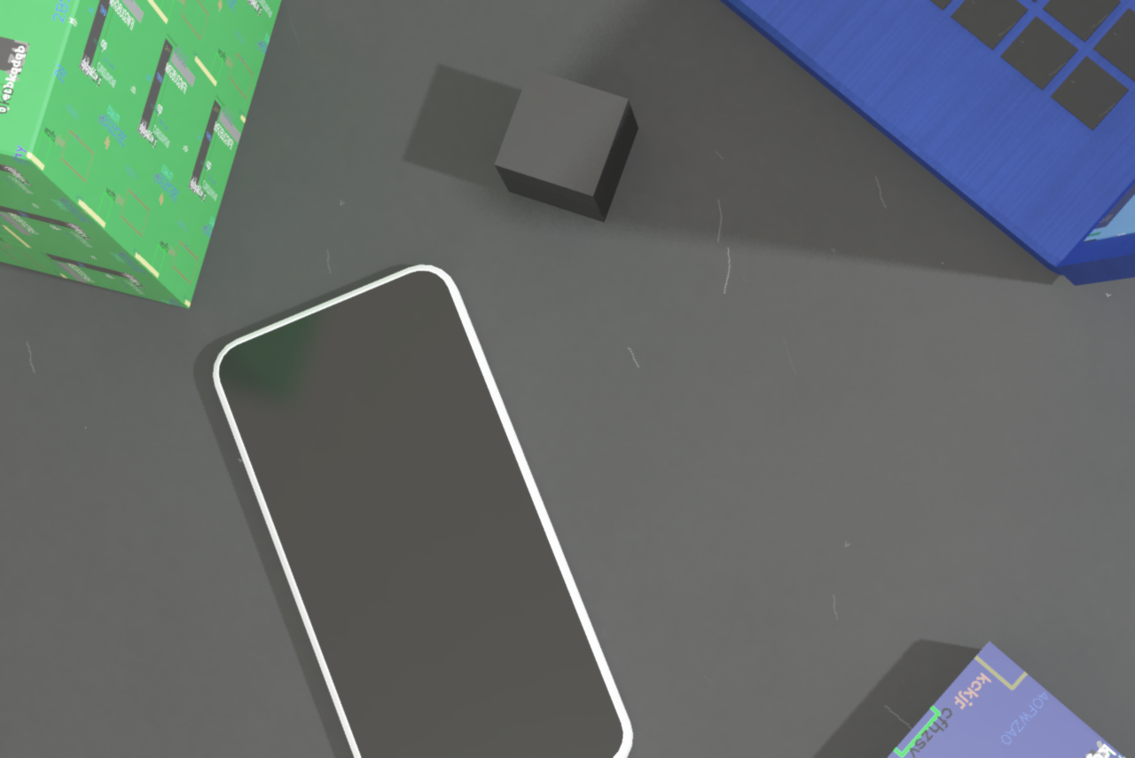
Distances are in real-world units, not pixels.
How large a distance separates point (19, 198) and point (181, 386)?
4.67 inches

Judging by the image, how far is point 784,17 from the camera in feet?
3.052

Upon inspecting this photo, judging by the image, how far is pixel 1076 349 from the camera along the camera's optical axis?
91.2 centimetres

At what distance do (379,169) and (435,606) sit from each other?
13.5 centimetres

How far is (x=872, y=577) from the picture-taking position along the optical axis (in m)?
0.906

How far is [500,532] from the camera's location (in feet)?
2.997

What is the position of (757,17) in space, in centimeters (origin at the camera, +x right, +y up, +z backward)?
(5.6, 10.7, -93.2)

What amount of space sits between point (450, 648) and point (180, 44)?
189mm

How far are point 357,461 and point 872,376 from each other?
153 millimetres

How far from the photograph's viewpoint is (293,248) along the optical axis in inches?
37.27

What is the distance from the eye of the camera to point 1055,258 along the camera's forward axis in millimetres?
907

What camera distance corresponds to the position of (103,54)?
32.15 inches

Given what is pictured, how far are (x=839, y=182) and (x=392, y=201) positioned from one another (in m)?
0.134

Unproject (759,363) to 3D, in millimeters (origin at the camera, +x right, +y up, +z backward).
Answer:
(56, 5, -923)

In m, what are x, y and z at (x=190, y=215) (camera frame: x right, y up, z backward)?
(-0.111, 0.048, -0.924)

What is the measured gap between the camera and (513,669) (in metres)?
0.905

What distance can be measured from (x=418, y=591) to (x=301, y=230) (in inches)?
4.64

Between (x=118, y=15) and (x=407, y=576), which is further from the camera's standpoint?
(x=407, y=576)

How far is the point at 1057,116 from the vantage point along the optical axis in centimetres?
91.4

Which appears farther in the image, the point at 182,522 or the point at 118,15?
the point at 182,522
